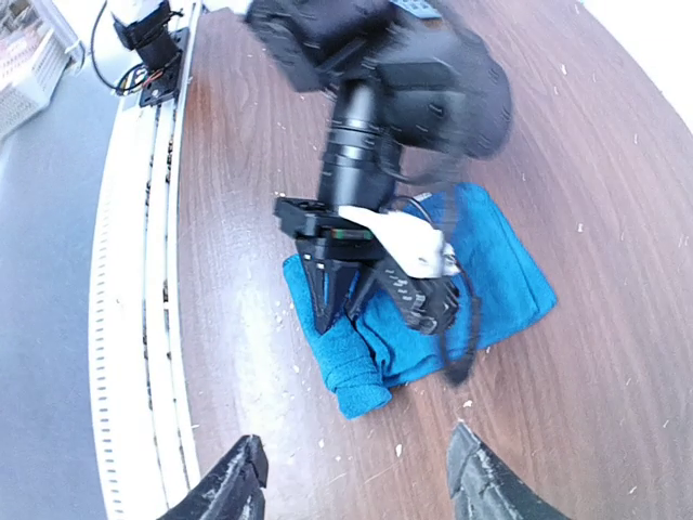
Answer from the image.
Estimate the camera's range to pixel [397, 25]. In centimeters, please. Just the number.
21
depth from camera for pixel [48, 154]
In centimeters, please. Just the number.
47
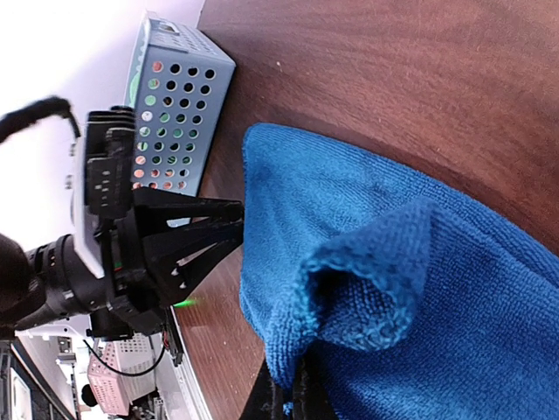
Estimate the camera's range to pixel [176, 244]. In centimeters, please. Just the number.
17
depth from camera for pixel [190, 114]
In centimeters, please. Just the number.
25
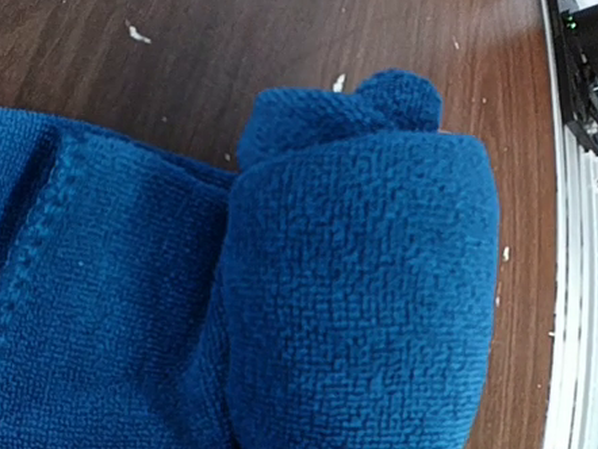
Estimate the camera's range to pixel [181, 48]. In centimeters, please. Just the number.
11
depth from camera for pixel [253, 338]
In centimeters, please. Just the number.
7
